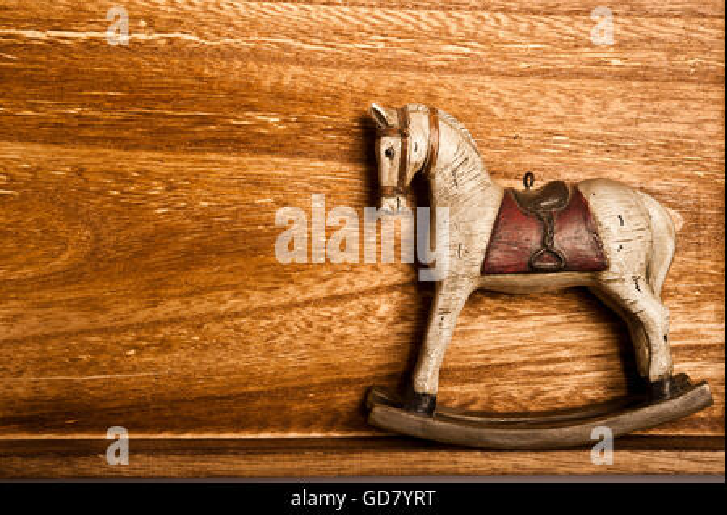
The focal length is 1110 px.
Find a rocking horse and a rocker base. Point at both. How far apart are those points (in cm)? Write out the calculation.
Rocking horse: at (525, 263), depth: about 30.6 cm
Rocker base: at (538, 423), depth: about 31.6 cm
Gap across the image: about 4.6 cm
Depth gap = 31.6 - 30.6 = 1.0 cm
Distance = sqrt(gap across the image^2 + depth gap^2) = sqrt(4.6^2 + 1.0^2) = 4.7 cm
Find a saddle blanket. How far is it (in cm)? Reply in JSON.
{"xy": [532, 238], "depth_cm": 30.6}
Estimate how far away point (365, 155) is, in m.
0.321
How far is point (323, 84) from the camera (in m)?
0.320
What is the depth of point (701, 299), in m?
0.330
